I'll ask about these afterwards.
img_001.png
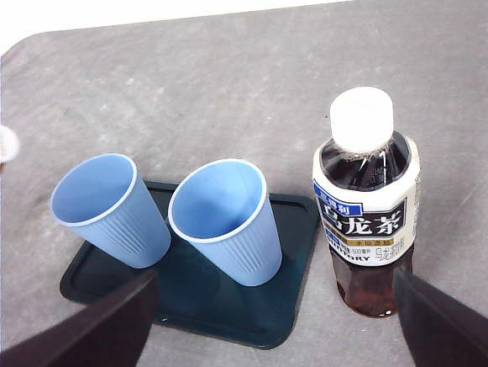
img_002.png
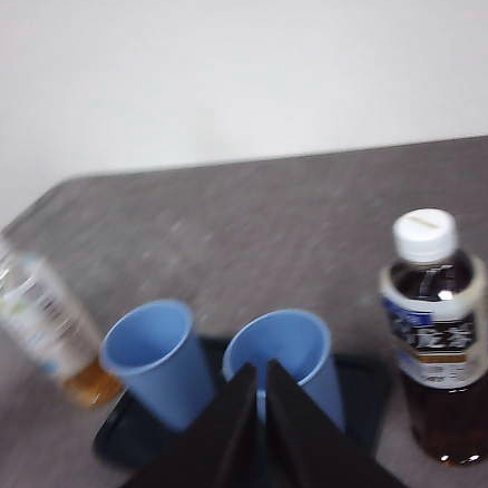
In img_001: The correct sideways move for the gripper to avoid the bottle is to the left.
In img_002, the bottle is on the right.
